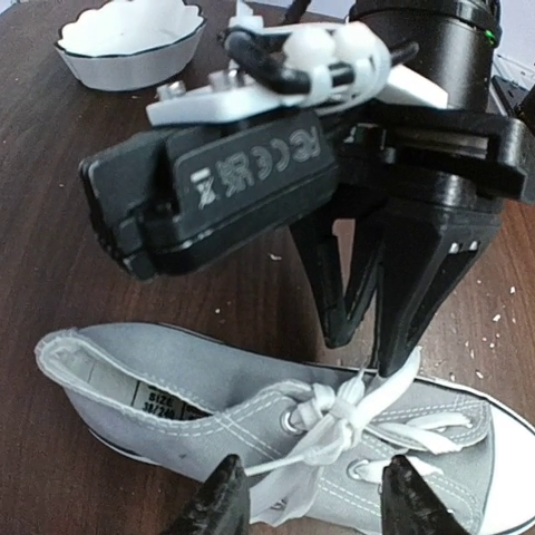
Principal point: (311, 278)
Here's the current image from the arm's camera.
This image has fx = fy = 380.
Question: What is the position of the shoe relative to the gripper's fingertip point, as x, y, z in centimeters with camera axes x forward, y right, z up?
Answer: (5.7, -6.0, 0.0)

